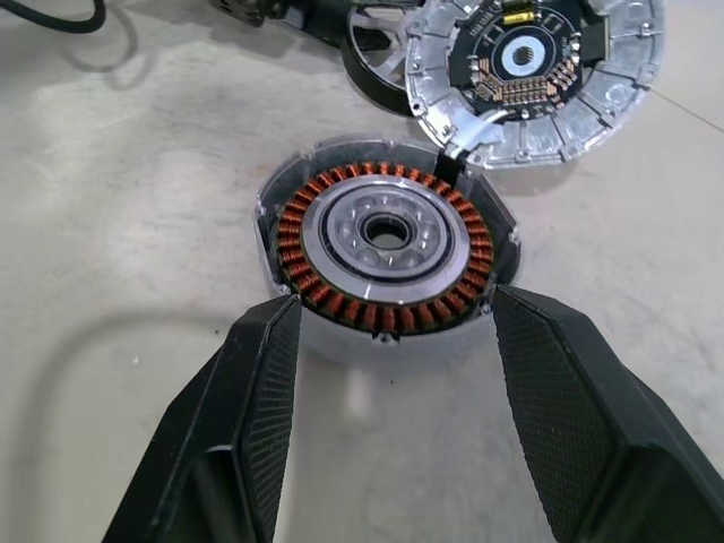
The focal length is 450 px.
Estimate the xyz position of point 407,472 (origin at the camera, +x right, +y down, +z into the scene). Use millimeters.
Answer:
(13, 51, 114)

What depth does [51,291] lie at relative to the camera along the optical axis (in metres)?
0.14

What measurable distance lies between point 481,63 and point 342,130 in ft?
0.21

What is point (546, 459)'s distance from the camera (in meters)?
0.07

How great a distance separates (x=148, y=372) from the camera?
12.5 centimetres

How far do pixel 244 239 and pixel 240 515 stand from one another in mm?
106

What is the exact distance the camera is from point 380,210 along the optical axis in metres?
0.14

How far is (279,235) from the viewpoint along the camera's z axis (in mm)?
134

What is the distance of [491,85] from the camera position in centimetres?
14.6

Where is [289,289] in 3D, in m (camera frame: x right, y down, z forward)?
(-0.019, 0.005, 0.123)

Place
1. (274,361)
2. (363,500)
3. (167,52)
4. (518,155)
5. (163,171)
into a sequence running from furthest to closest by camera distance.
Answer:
(167,52), (163,171), (518,155), (363,500), (274,361)

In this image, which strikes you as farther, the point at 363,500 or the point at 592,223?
the point at 592,223

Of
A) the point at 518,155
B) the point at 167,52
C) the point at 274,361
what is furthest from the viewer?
the point at 167,52

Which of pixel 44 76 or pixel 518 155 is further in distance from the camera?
pixel 44 76

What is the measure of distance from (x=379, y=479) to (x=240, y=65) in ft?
0.65

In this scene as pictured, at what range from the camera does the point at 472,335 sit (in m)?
0.14

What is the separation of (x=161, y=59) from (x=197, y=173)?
0.09 metres

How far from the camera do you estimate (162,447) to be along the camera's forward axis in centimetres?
6.0

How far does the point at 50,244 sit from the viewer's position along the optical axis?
0.15m

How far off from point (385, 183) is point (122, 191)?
9.9 centimetres

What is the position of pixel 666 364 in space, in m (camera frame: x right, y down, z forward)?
(0.098, 0.029, 0.139)

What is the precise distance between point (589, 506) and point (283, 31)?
24.3 centimetres
